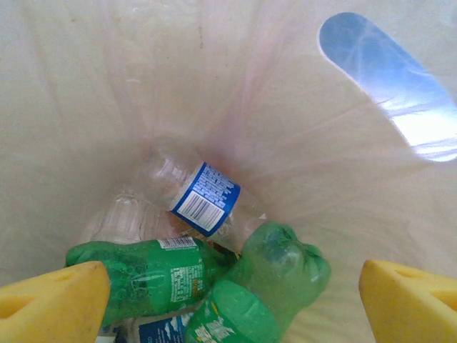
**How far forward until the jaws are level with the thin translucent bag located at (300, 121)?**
Roughly 11.3cm.

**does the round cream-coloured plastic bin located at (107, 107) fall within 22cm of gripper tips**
Yes.

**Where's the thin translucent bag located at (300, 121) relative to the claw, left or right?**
I'd say right.

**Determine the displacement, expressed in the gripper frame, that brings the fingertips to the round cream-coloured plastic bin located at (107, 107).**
You'd move 8.9cm left, 2.7cm up and 12.8cm forward.

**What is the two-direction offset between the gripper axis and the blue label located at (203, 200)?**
Shift 2.3cm left and 5.1cm down.

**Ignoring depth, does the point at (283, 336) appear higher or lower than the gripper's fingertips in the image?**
The point at (283, 336) is lower in the image.

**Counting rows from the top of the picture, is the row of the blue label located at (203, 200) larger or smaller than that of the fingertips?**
The row number is smaller for the blue label located at (203, 200).

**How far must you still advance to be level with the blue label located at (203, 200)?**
13.0cm.

